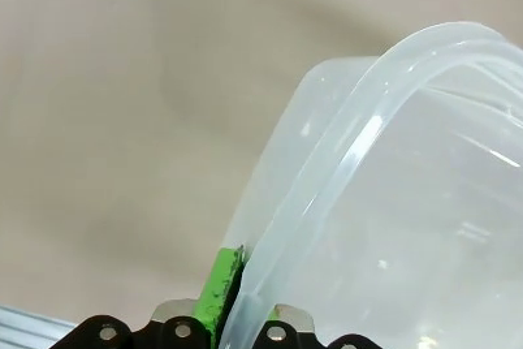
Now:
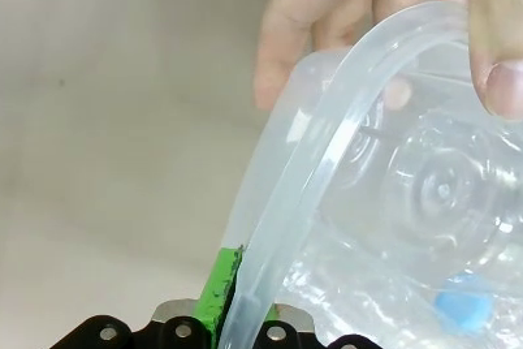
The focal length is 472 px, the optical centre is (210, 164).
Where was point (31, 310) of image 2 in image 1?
[51, 147]
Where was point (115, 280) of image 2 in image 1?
[156, 105]
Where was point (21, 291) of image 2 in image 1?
[41, 119]
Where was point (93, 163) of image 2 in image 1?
out of view
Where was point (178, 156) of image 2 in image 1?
out of view
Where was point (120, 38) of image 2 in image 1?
out of view
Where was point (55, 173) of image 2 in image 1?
out of view
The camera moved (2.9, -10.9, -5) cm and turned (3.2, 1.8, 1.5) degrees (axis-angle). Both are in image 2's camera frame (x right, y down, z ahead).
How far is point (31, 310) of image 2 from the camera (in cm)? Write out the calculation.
Same point in image 1: (51, 147)
Lens distortion: too large to triangulate
Depth by eye ≈ 35.0 cm
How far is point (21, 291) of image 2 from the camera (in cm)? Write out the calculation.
Same point in image 1: (41, 119)
Lens distortion: too large to triangulate
Depth by eye ≈ 34.3 cm
